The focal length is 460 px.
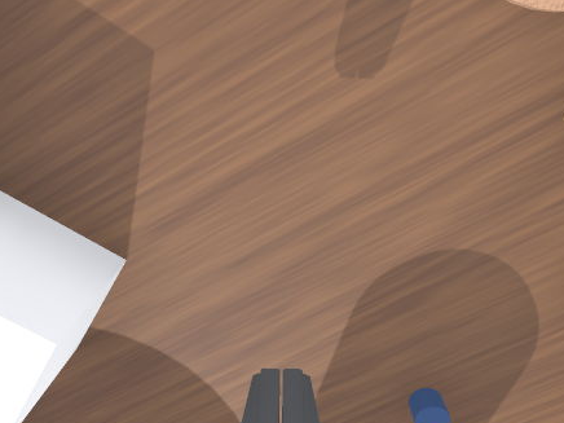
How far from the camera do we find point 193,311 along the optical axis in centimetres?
19.8

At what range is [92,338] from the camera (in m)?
0.204

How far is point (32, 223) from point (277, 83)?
0.108 m

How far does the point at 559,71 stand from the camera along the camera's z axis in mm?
161

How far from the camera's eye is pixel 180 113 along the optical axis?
0.170 metres

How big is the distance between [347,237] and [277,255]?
0.030 metres

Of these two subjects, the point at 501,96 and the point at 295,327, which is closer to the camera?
the point at 501,96

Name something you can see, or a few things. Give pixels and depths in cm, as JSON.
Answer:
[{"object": "block", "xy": [13, 307], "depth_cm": 13.8}, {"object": "cap", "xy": [428, 412], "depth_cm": 19.7}]

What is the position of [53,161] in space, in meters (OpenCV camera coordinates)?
(-0.089, -0.020, 0.178)

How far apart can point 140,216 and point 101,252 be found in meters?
0.022

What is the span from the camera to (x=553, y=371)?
202 millimetres

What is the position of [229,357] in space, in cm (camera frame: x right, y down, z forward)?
(-2.4, 6.6, 20.5)

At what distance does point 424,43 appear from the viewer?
0.160 meters

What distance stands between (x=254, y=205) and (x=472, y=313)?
104 millimetres

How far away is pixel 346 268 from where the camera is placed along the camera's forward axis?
0.189 metres

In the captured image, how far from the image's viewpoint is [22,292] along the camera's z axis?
144 mm
